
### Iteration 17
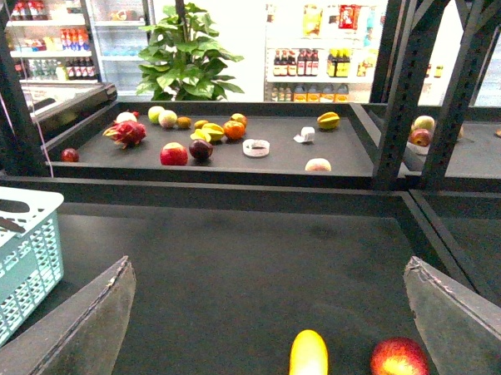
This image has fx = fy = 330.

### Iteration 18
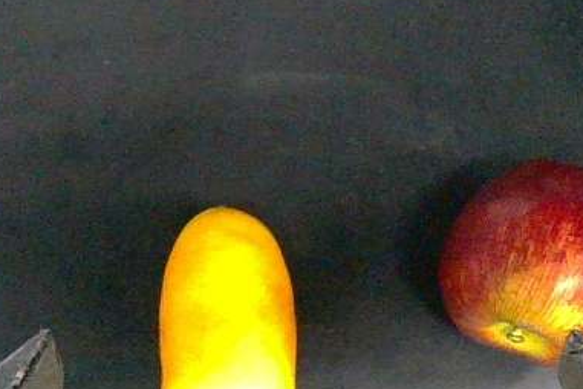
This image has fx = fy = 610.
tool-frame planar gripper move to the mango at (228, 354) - 2 centimetres left; 9 centimetres down
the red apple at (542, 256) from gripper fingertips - 16 centimetres
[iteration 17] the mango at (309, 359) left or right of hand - right
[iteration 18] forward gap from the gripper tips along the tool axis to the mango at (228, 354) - 9 centimetres
